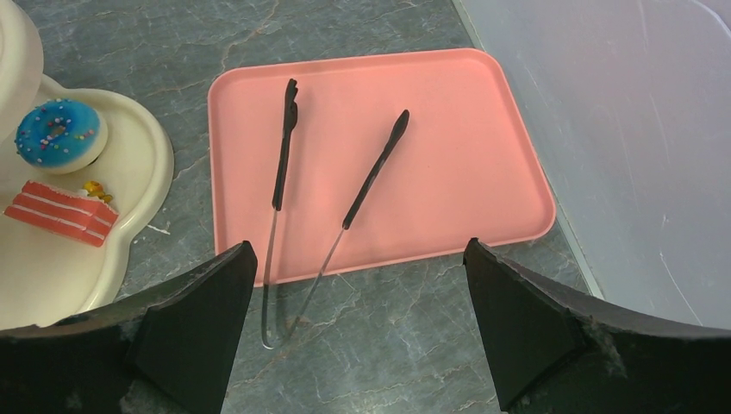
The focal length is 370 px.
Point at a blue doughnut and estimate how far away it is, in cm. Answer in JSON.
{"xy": [58, 134], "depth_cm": 31.2}
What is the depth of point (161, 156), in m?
0.330
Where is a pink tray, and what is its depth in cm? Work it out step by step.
Position in the image: (448, 156)
Edges: (212, 180), (530, 145)
Span in pixels = √((530 - 212)² + (180 - 145)²) = 320 px
Physical span ≈ 30.7 cm
Distance from the camera = focal length × physical span / span in pixels = 370 × 30.7 / 320 = 35.5 cm
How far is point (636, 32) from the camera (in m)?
0.285
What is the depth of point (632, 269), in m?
0.336
